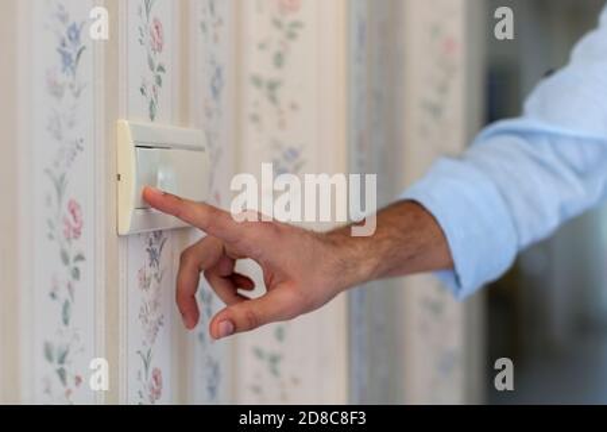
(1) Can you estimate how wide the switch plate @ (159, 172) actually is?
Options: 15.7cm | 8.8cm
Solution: 8.8cm
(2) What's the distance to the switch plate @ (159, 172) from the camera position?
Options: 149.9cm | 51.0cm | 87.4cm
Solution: 87.4cm
